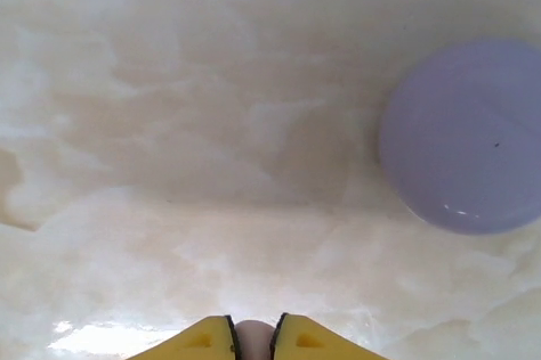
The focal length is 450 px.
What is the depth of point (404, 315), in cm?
13.5
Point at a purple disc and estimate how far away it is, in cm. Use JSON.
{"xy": [485, 124], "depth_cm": 10.5}
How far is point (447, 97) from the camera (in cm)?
10.6
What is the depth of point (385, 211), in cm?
13.0
